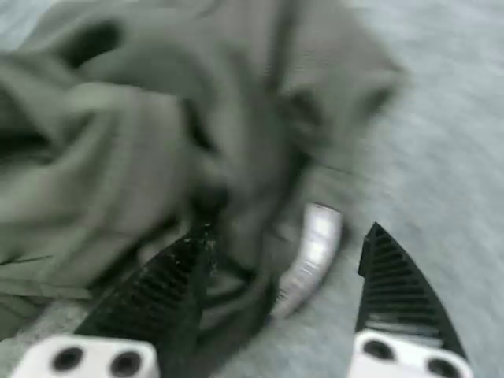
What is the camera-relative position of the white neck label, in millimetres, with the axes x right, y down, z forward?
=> [29, 27, 159]
